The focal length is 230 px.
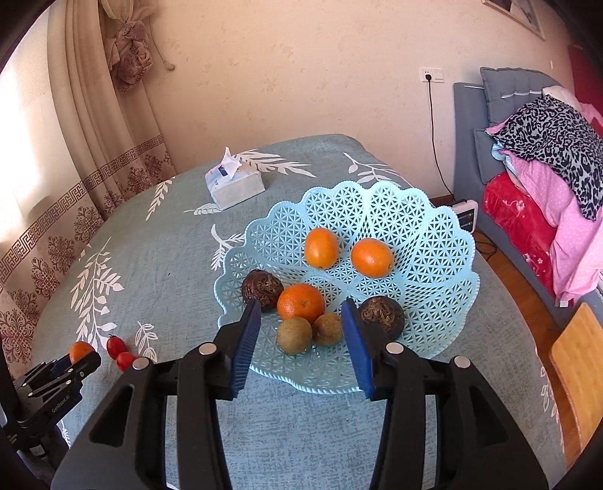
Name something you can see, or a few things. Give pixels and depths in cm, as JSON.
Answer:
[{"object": "sorted fruit", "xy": [300, 303], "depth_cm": 17.8}]

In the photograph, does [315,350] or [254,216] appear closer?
[315,350]

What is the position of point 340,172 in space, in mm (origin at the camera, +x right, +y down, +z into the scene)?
(75, -137, 405)

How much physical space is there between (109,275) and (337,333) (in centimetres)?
43.0

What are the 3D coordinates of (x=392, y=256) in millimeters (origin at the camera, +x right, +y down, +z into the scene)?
(83, 8, 195)

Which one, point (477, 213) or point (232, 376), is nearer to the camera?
point (232, 376)

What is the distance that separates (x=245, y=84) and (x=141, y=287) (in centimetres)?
105.5

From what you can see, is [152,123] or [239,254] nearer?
[239,254]

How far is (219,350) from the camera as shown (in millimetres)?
76

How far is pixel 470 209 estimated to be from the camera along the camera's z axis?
1.013m

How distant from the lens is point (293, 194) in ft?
1.227

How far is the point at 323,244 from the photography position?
0.731 ft

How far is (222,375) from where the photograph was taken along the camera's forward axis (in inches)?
2.66

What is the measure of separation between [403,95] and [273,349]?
1.357m

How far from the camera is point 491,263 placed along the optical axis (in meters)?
0.942

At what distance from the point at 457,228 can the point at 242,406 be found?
227 mm

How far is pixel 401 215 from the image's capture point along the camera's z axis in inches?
8.81

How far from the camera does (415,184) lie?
1.314 meters
